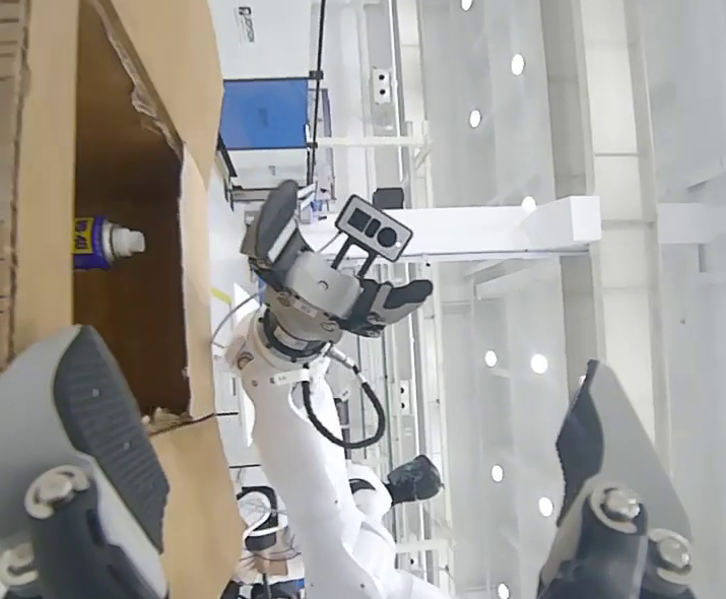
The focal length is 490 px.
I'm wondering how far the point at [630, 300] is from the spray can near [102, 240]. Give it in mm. 4917 mm
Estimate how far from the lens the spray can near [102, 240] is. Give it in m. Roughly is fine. 0.38 m
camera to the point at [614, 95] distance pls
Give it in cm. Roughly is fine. 461 cm
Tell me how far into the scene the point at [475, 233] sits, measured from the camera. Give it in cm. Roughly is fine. 449 cm
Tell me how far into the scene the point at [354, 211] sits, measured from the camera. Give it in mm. 438 mm
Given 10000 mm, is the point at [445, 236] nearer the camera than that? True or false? True
